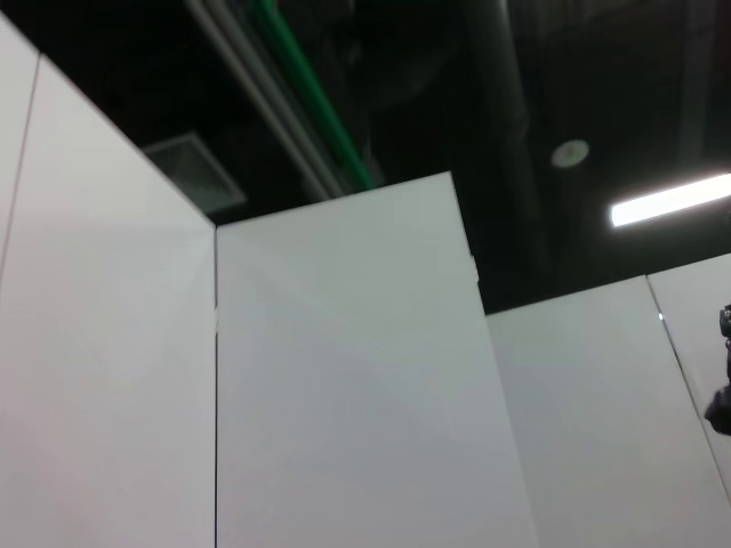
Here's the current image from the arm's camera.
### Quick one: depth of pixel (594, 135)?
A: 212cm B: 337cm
B: 337cm

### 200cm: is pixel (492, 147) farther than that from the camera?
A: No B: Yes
B: Yes

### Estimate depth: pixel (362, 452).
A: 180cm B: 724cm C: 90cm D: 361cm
C: 90cm

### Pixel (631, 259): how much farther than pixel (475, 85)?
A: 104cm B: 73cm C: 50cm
B: 73cm

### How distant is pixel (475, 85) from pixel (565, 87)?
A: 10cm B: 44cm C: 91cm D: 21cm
B: 44cm

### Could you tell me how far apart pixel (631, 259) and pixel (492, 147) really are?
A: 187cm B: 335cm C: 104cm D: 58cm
C: 104cm

